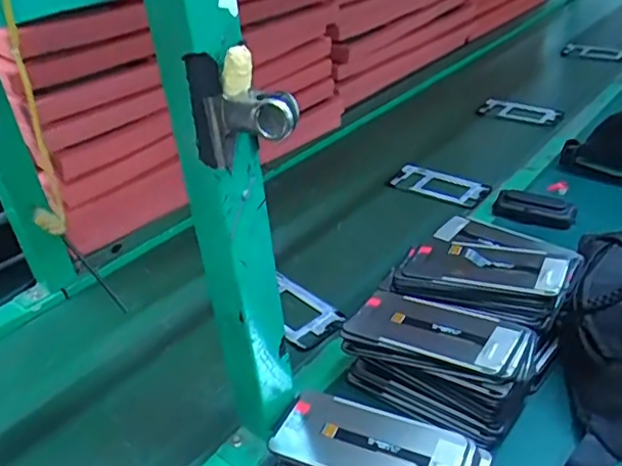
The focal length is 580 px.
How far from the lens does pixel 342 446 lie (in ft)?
1.606

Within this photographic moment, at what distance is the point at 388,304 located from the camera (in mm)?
602

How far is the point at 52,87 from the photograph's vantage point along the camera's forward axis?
2.254 ft

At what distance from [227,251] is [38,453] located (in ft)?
1.122

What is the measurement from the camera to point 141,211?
81.6cm

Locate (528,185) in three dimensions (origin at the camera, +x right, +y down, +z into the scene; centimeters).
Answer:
(35.8, -7.8, 96.0)

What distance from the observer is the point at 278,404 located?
53.8cm

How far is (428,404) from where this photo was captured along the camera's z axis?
1.819ft

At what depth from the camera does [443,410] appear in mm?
543

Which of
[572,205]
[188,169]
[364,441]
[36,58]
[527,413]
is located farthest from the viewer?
[572,205]

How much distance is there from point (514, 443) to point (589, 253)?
25.2 centimetres

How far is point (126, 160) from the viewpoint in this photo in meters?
0.751

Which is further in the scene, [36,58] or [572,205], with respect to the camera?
[572,205]

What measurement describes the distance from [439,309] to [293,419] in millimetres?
180

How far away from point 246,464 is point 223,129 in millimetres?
330

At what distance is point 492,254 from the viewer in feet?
2.019

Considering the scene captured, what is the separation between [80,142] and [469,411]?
1.817 ft

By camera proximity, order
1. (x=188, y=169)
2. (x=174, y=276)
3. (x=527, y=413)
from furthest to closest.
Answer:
(x=174, y=276), (x=527, y=413), (x=188, y=169)

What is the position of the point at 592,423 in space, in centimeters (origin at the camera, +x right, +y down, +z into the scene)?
(24.9, 16.8, 51.5)

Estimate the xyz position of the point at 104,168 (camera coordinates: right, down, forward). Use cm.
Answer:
(-26.9, -8.5, 76.0)

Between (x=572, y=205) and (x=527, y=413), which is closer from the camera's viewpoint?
(x=527, y=413)

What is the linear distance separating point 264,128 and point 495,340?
11.67 inches

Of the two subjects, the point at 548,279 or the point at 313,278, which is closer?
the point at 548,279
